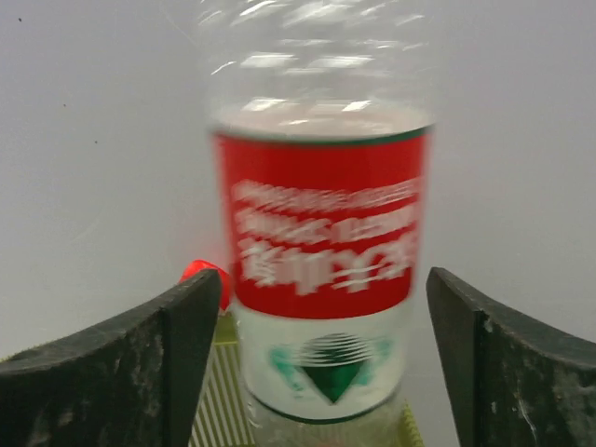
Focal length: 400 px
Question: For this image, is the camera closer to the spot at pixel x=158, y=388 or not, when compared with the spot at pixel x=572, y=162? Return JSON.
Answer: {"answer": true}

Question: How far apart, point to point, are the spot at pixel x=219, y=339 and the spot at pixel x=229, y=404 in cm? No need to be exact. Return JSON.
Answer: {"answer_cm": 4}

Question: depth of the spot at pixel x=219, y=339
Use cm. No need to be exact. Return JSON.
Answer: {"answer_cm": 22}

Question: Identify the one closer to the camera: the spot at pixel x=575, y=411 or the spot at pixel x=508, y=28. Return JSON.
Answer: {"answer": "spot at pixel x=575, y=411"}

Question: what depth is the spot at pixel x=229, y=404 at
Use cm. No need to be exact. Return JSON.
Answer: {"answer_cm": 23}

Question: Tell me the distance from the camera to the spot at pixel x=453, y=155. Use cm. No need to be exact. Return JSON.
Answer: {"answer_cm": 19}

